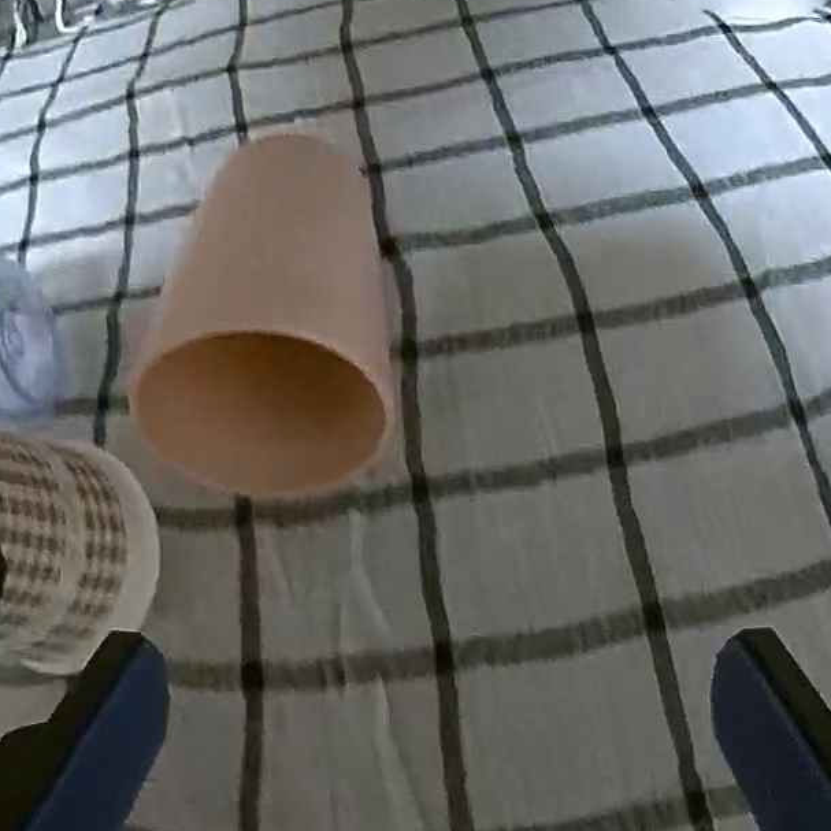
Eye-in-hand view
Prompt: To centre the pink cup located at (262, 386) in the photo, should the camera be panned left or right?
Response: left

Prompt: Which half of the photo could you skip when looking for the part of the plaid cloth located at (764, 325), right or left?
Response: left

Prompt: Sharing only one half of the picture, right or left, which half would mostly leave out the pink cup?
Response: right

